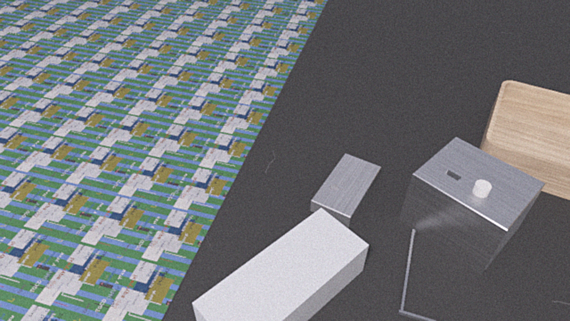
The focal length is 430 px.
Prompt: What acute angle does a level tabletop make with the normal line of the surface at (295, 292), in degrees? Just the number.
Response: 90

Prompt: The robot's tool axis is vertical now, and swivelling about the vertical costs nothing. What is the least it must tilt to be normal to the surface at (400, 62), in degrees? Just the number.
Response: 0

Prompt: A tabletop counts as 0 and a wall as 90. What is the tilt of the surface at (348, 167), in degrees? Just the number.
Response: 0

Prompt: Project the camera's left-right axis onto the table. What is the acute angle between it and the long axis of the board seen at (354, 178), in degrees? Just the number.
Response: 60

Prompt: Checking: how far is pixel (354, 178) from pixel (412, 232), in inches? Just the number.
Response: 2.4

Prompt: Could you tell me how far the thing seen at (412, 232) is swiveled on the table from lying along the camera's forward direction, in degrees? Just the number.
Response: 18

